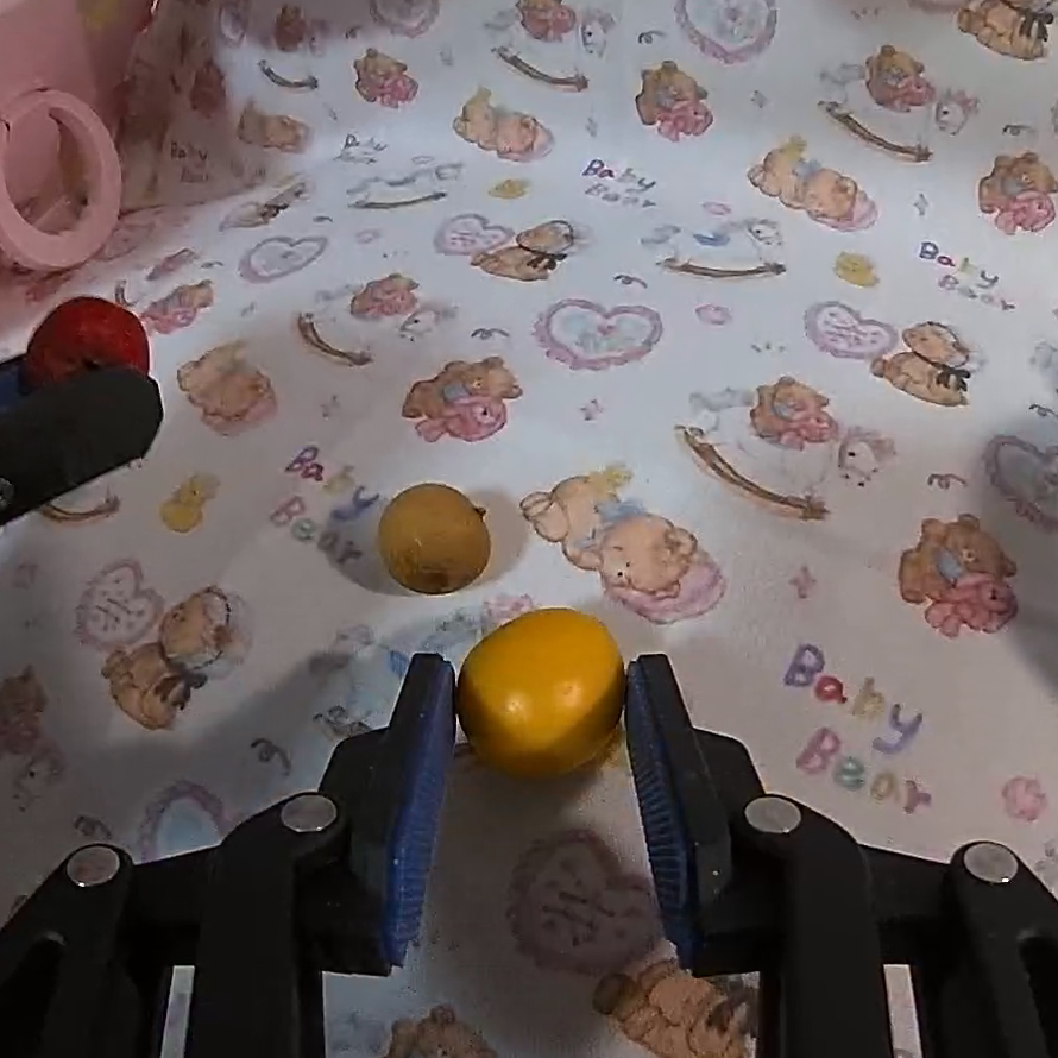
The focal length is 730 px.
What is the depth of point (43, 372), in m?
0.116
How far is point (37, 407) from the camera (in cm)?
10.1
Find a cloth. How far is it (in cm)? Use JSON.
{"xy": [661, 79], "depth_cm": 23.6}
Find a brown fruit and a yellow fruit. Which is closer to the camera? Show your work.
Brown fruit: pixel (435, 539), depth ≈ 14.2 cm
Yellow fruit: pixel (539, 693), depth ≈ 11.3 cm
Depths: 11.3 < 14.2
Answer: yellow fruit
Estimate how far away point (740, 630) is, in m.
0.143
